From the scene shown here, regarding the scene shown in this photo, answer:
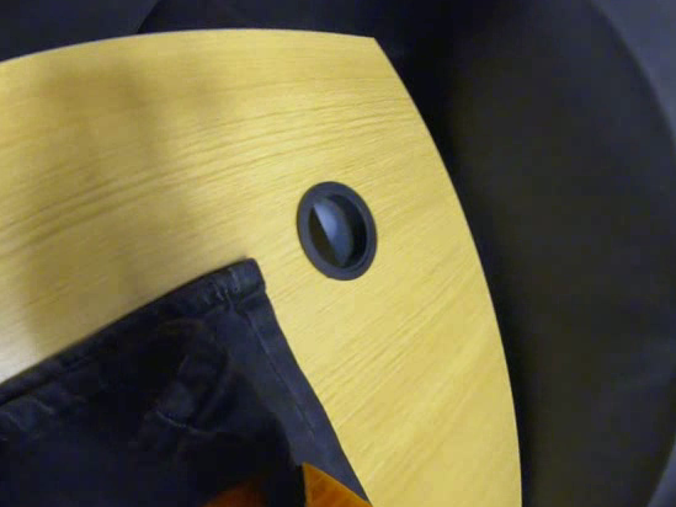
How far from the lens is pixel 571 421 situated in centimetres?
29.9

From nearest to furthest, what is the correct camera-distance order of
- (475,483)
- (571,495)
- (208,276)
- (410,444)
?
(208,276), (410,444), (475,483), (571,495)

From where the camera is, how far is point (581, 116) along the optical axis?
21.3 centimetres

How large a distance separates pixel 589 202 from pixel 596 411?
0.211 meters

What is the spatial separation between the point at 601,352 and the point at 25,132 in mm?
388

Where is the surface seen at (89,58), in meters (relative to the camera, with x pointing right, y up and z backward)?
(-0.100, 0.102, -0.125)

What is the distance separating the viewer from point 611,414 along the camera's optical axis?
0.865ft

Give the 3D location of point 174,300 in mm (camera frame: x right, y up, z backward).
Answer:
(-57, -18, -128)

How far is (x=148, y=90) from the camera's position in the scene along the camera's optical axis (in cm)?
14.2

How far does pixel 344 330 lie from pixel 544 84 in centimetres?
22.9

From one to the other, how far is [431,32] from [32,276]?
31.8 centimetres

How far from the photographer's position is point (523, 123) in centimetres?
24.7

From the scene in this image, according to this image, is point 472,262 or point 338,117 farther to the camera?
point 472,262

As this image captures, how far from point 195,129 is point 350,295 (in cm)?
11.6

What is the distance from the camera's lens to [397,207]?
0.240 m

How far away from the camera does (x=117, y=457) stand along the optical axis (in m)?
0.097

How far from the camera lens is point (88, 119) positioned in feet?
0.401

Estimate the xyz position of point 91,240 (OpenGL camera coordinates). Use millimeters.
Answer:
(-83, 8, -116)

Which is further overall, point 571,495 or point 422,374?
point 571,495

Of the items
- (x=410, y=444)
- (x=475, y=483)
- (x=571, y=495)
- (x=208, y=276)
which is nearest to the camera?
(x=208, y=276)

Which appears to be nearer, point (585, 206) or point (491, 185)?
point (585, 206)

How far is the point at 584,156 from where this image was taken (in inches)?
8.83

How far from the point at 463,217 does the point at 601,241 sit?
11.1 cm
